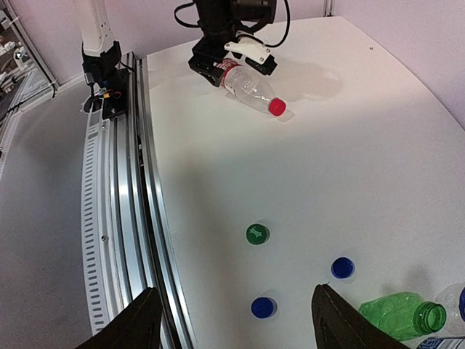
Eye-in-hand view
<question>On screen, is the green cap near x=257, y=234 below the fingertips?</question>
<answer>No.</answer>
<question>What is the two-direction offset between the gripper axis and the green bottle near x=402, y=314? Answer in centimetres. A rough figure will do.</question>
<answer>16 centimetres to the right and 11 centimetres down.</answer>
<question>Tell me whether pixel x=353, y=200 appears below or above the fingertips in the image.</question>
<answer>Above.</answer>
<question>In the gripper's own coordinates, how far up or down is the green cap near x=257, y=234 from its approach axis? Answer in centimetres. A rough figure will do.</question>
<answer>14 centimetres down.</answer>
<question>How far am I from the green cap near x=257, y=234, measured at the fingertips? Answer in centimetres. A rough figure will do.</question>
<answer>26 centimetres.</answer>
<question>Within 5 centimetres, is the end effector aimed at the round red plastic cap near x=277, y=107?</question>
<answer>No.</answer>
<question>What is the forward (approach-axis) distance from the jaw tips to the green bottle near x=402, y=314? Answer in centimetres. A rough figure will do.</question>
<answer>4 centimetres.</answer>
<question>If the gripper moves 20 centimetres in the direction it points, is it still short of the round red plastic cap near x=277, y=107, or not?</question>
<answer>Yes.</answer>
